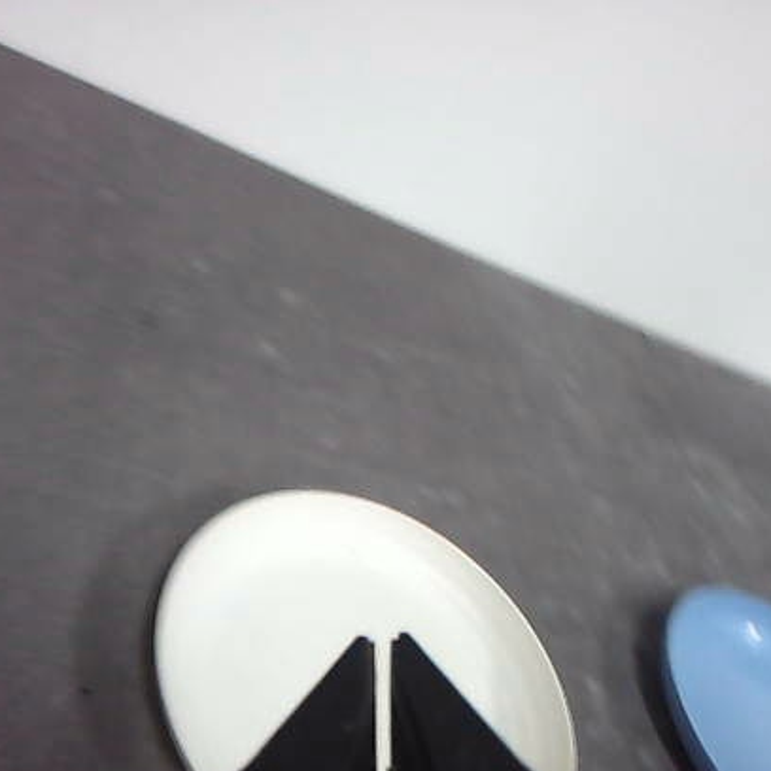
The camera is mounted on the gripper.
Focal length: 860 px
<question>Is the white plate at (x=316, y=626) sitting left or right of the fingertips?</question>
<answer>left</answer>
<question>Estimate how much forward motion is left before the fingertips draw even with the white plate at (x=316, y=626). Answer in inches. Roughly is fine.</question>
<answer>10</answer>
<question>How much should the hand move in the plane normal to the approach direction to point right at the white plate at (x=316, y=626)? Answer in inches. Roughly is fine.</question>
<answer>left by 1, down by 6</answer>
